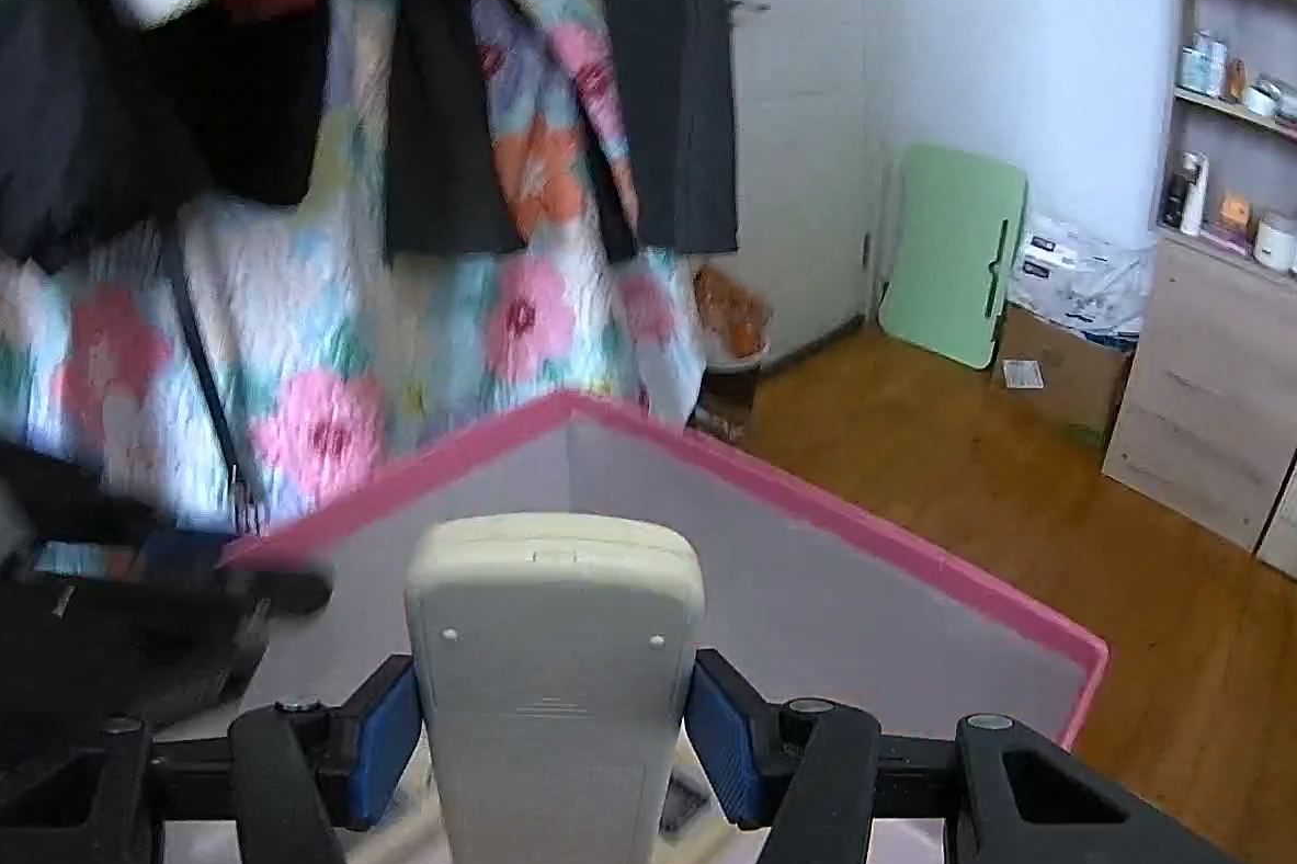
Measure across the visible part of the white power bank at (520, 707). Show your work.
Actual span ≈ 4.0 cm
Opposite edges: (423, 707), (681, 707)
Span in pixels = 681 - 423 = 258 px
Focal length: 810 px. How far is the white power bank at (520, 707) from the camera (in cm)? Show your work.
Distance = focal length × actual span / span in pixels = 810 × 4.0 / 258 = 12.6 cm
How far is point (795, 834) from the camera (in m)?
0.067
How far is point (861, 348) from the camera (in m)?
2.256
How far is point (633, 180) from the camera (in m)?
0.946
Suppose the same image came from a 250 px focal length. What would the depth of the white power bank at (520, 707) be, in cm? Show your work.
Distance = focal length × actual span / span in pixels = 250 × 4.0 / 258 = 3.9 cm
